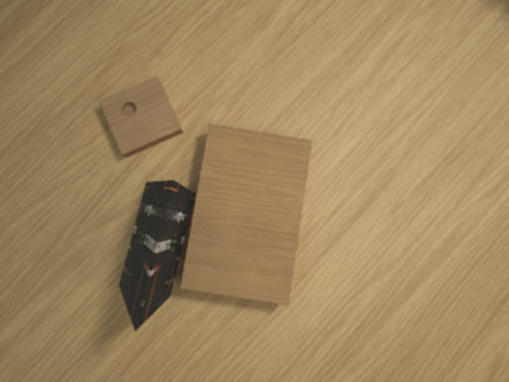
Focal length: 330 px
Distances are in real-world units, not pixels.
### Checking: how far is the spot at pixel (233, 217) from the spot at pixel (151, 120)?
~159 mm

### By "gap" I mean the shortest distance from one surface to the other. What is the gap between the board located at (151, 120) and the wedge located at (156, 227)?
~39 mm

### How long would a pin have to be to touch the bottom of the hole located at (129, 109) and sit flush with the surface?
~8 mm

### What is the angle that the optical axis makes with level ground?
~84°

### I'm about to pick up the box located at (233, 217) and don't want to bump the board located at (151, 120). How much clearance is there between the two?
~35 mm

